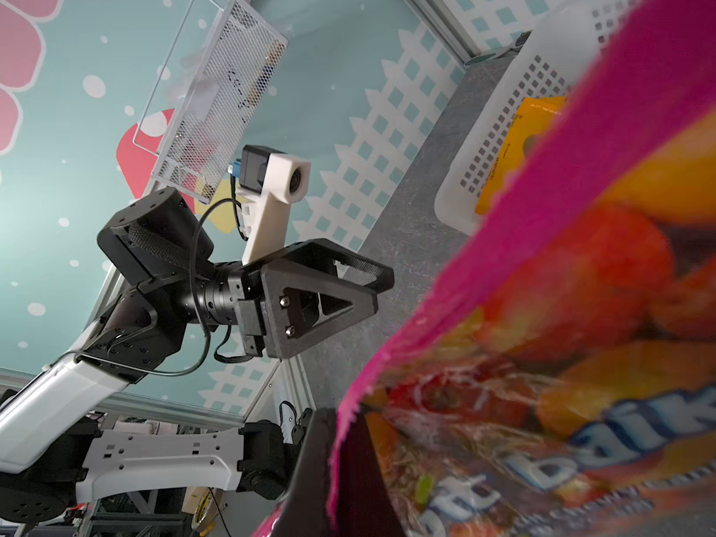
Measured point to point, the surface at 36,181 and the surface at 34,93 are 13.0 cm apart.
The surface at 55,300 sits 54.1 cm from the camera.
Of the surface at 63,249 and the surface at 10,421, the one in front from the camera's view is the surface at 10,421.
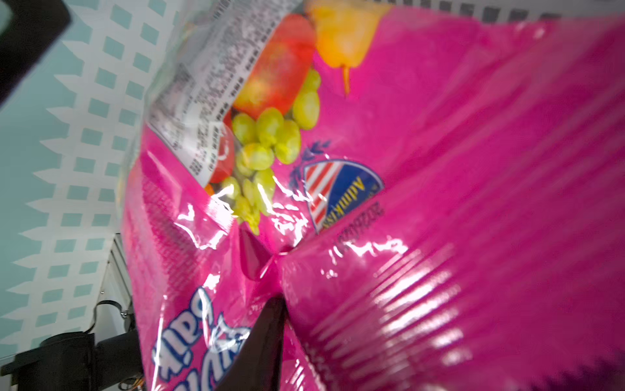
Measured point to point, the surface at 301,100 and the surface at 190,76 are 6.0 cm apart.
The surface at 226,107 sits 8.8 cm from the camera.
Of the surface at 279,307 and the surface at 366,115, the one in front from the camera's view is the surface at 366,115.
